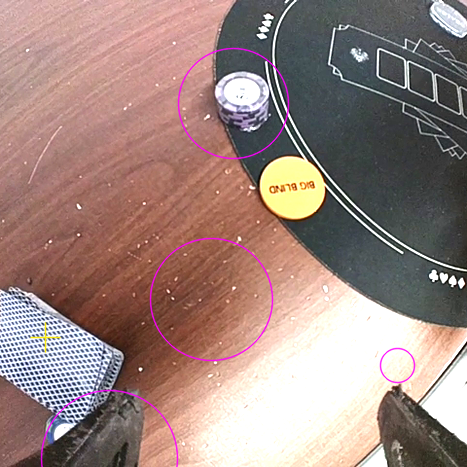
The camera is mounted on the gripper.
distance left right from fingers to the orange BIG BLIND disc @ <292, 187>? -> 2.2 centimetres to the right.
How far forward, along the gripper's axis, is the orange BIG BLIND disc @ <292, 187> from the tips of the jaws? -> 16.8 centimetres.
